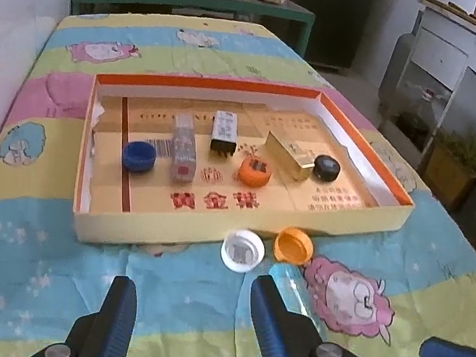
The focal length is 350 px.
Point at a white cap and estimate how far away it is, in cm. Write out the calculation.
Pixel: (243, 247)
Endpoints: (220, 251), (264, 251)
Span in pixels = 264 - 220 = 44 px
Actual span ≈ 3.3 cm
Distance = focal length · actual span / span in pixels = 350 · 3.3 / 44 = 26.2 cm
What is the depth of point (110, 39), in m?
0.58
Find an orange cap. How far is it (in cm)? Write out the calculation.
Pixel: (293, 247)
Endpoints: (274, 241), (313, 250)
Span in pixels = √((313 - 274)² + (250 - 241)²) = 40 px
Actual span ≈ 3.2 cm
Distance = focal length · actual span / span in pixels = 350 · 3.2 / 40 = 28.0 cm
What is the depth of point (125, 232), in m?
0.24
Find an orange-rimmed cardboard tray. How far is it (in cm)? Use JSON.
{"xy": [141, 113], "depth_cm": 39.1}
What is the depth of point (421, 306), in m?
0.24
